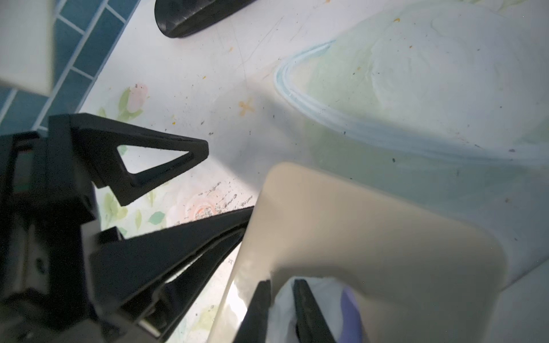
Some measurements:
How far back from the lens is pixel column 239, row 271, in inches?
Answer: 4.3
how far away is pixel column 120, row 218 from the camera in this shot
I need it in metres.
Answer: 0.277
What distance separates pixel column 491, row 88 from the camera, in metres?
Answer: 0.166
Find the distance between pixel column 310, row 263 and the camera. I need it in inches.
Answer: 3.9
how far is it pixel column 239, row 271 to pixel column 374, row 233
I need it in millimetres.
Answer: 75
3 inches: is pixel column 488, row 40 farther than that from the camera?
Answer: Yes.
